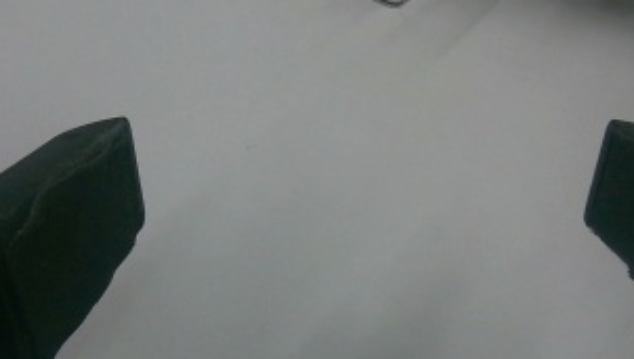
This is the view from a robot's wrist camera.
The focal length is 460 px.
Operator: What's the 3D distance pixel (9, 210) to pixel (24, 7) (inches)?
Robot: 10.6 in.
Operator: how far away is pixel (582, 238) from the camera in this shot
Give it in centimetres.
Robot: 18.3 cm.
